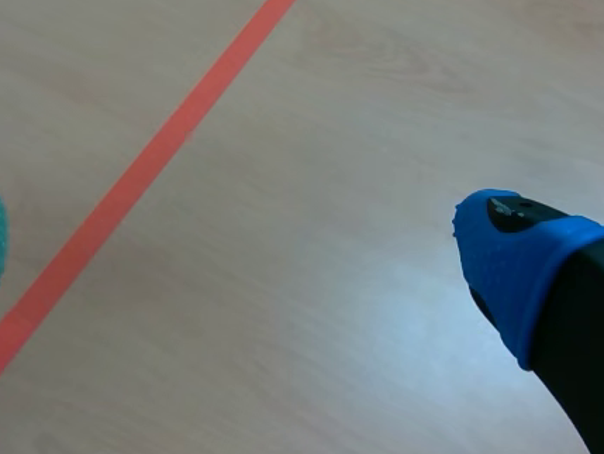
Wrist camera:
From this vantage point, how far off is point (596, 200)? In camera coordinates, point (596, 200) has a depth of 36.2 cm.
Could you figure out which of point (558, 296) and point (413, 257) is farther away? Comparing point (413, 257) and point (558, 296), the more distant object is point (413, 257).
What is the depth value of point (35, 229)? In camera coordinates, point (35, 229) has a depth of 33.9 cm.
